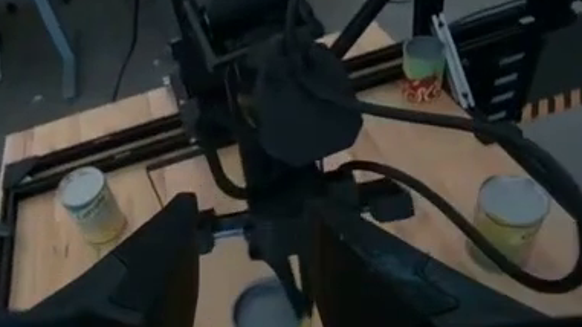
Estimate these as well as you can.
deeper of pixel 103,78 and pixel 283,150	pixel 103,78
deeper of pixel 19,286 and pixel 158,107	pixel 158,107
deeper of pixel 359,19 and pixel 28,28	pixel 28,28
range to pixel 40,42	293 centimeters
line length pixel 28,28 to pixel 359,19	305 centimeters
